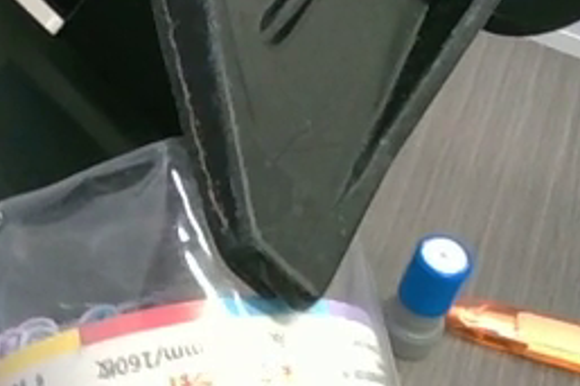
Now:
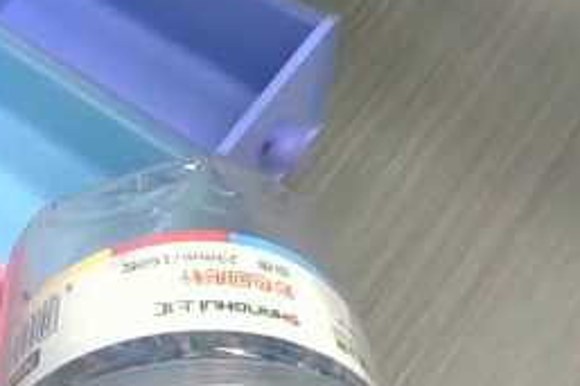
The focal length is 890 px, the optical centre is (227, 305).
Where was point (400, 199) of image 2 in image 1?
out of view
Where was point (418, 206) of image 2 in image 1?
out of view
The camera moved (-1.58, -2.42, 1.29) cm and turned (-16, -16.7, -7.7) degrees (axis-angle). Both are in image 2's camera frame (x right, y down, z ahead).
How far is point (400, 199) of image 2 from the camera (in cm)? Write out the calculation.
Same point in image 1: out of view, so can't triangulate
Estimated depth ~ 39.0 cm
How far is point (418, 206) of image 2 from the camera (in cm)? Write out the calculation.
Same point in image 1: out of view, so can't triangulate
Estimated depth ~ 38.8 cm
